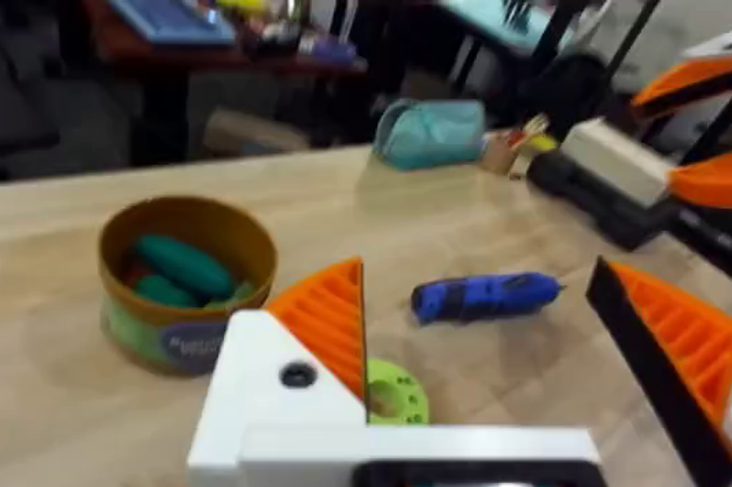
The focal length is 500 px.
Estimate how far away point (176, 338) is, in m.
0.375
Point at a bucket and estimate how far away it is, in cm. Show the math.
Location: (186, 280)
Edge pixels: (188, 196), (188, 372)
Size in the image = 372 - 196 = 176 px
True size ~ 15.3 cm
Depth = focal length * true size / size in the image = 500 * 15.3 / 176 = 43.5 cm
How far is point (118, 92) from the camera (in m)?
2.229
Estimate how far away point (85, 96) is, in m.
2.133
